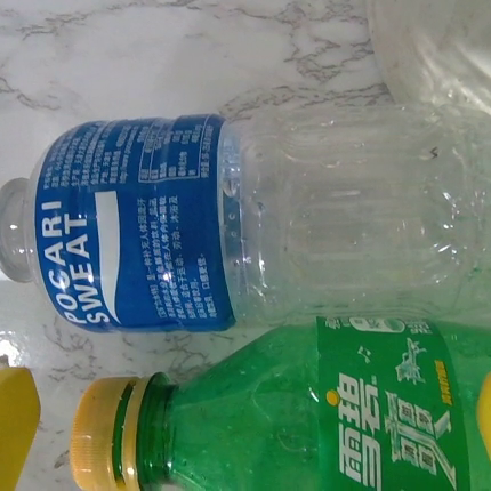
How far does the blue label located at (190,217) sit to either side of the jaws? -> 0.016 meters left, more or less.
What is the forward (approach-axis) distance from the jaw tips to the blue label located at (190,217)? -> About 0.026 meters.
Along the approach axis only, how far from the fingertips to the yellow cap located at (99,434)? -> Around 0.012 meters to go.
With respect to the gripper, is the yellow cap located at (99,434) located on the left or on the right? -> For the yellow cap located at (99,434), it's left.
